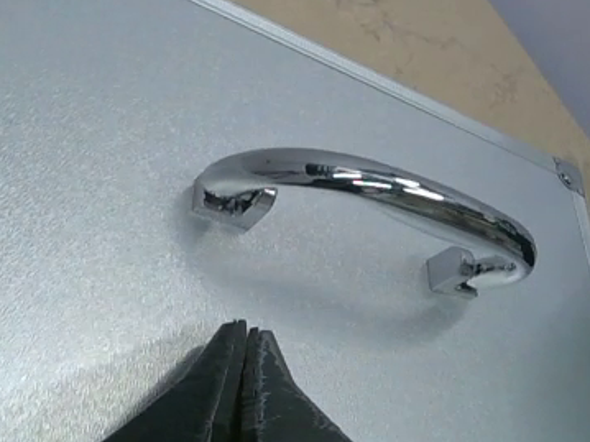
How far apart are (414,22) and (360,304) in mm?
462

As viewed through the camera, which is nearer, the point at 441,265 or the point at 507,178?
the point at 441,265

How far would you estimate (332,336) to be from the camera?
16.6 cm

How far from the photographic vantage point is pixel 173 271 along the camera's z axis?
15.0 centimetres

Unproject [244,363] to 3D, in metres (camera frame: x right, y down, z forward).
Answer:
(-0.010, 0.027, 0.119)

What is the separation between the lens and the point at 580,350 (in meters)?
0.22

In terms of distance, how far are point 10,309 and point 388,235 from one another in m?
0.11

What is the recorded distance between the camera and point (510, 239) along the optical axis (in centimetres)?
15.8

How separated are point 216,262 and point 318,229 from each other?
0.04m

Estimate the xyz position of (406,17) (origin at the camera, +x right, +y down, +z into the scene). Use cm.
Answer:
(10.0, -18.2, 57.8)

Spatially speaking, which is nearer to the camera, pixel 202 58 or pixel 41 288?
pixel 41 288

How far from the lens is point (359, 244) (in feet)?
0.61

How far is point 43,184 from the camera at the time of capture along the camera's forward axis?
0.14 metres

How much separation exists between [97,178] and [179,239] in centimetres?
2.4

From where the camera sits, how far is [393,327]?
17.9cm

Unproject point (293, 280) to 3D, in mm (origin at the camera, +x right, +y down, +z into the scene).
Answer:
(-1, 16, 168)

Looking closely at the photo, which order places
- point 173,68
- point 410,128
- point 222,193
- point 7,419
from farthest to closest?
point 410,128
point 173,68
point 222,193
point 7,419

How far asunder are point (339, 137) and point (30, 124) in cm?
9.4

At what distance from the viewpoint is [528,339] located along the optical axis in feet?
0.68

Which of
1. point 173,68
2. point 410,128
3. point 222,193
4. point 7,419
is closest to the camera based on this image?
point 7,419

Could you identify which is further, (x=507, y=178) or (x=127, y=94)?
(x=507, y=178)

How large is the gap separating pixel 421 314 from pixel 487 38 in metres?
0.52

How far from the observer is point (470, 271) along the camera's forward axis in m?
0.18
